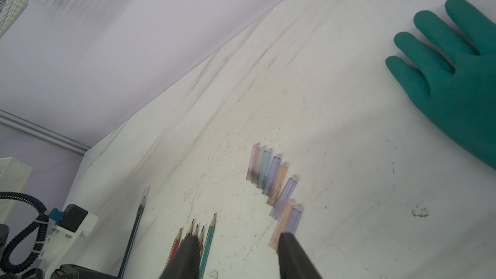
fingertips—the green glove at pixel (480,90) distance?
Around 8.8 inches
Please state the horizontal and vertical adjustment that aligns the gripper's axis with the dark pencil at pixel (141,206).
7.4 inches left, then 9.6 inches down
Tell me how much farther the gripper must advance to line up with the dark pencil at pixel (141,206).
Around 9.8 inches
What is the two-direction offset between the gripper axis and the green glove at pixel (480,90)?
7.6 inches right, then 1.2 inches up
